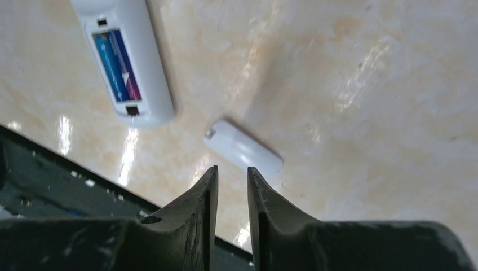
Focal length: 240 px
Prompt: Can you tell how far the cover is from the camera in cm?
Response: 18.8 cm

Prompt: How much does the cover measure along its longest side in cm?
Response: 6.4 cm

